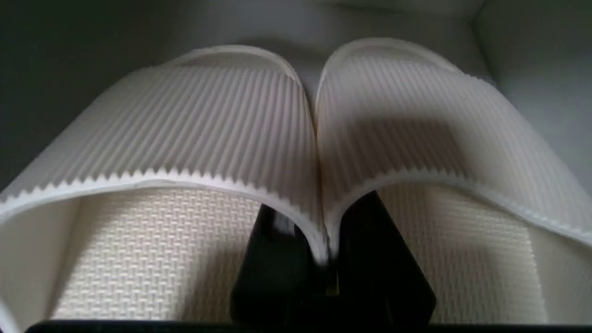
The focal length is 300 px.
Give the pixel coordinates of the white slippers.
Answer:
(222, 110)

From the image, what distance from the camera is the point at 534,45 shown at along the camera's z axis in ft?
0.617

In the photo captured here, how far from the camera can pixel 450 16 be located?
0.807ft
